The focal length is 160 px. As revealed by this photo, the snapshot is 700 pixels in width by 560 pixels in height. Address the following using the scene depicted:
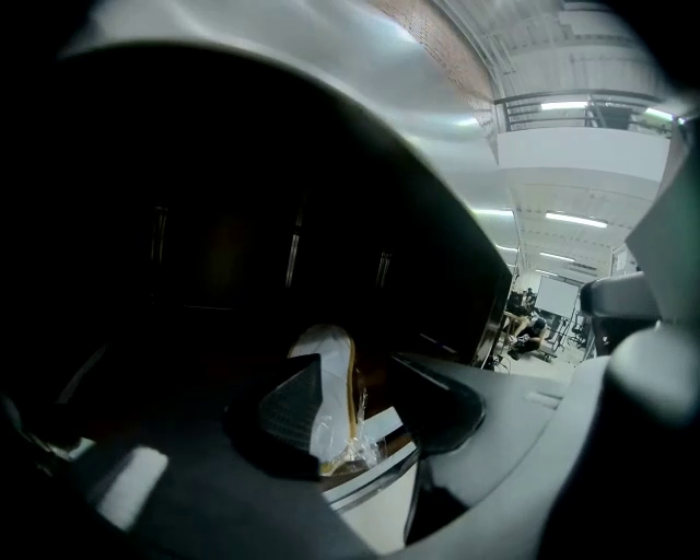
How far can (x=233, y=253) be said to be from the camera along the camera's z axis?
0.384 metres

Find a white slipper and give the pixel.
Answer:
(326, 399)

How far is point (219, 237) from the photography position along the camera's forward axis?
1.171ft

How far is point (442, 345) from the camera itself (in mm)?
439

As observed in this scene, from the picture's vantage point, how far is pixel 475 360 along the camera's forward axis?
359 millimetres

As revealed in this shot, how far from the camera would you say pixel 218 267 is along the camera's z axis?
37.1 cm

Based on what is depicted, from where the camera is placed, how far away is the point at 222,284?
384 mm

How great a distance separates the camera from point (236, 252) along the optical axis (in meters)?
0.387
